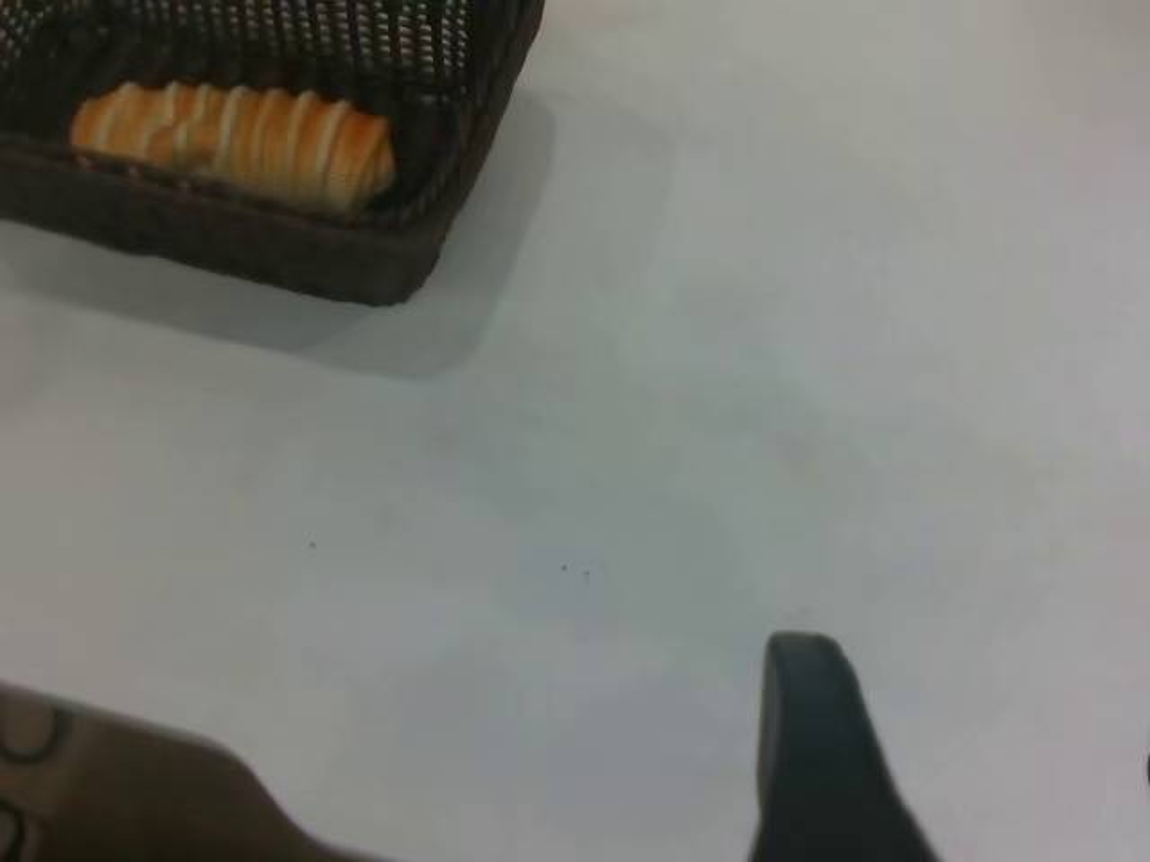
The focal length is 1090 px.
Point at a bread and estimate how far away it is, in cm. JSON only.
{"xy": [306, 151], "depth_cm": 51.2}
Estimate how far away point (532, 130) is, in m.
0.596
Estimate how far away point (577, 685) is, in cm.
43.9
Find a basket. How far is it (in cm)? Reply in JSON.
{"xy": [428, 63], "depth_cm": 58.2}
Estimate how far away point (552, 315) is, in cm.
53.2
